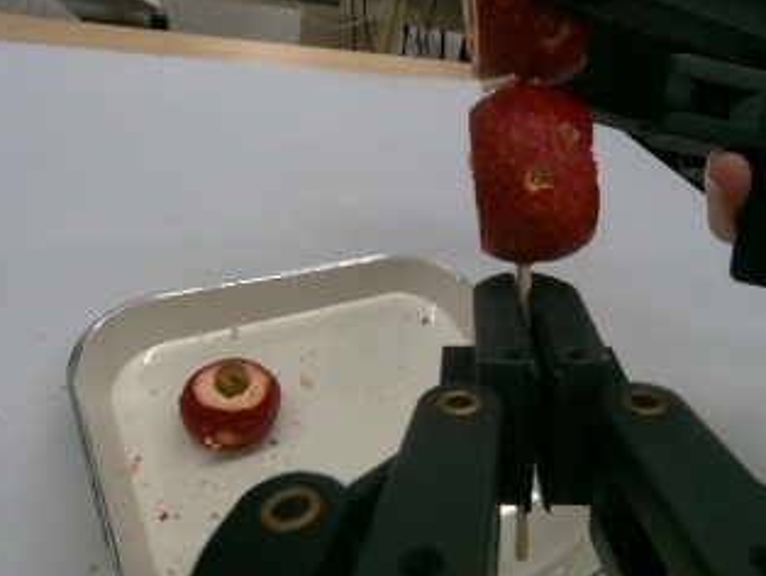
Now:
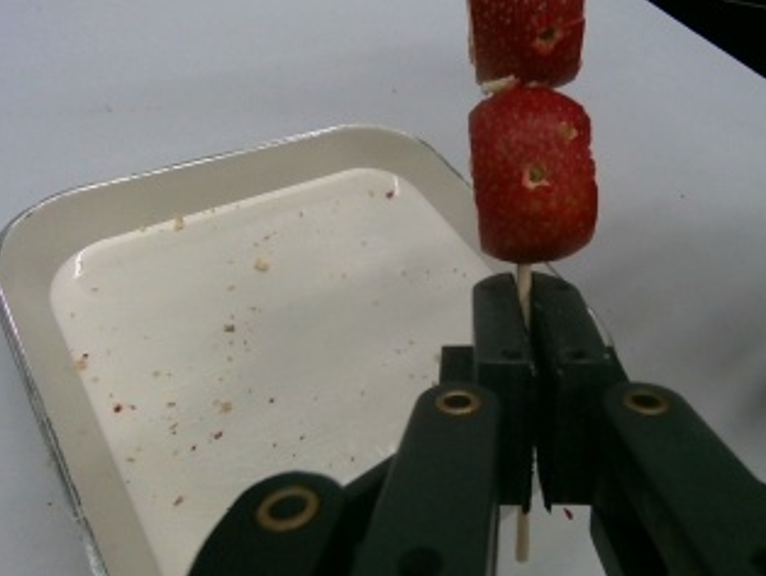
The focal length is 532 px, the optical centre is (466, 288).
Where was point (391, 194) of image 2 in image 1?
[426, 320]
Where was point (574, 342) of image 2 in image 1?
on the gripper
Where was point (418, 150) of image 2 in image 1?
[455, 282]
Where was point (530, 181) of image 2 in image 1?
moved
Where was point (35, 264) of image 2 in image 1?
[105, 364]
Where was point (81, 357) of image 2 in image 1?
[134, 460]
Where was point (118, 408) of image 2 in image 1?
[164, 516]
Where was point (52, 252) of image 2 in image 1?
[120, 353]
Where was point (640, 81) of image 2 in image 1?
[648, 229]
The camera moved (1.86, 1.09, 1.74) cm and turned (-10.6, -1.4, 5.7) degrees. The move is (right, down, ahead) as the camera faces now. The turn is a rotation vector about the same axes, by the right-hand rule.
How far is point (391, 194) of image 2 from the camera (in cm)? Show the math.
In image 1: (426, 320)
Lens distortion: small
Corrected for the turn = (426, 320) rotated by (10.6, 1.4, -5.7) degrees = (437, 225)
Parallax in x = 437 − 391 = 46 px
Pixels from centre = 437 − 466 = -29 px
Depth = (focal length × move right − pixels from centre × move ahead) ÷ parallax = (532 × 1.86 − (-29) × 1.74) ÷ 46 = (989.52 − (-50.46)) ÷ 46 = 1039.98 ÷ 46 = 22.6 cm
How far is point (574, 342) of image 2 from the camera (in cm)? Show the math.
In image 1: it moves with the camera, so can't triangulate
Depth ≈ 8.1 cm
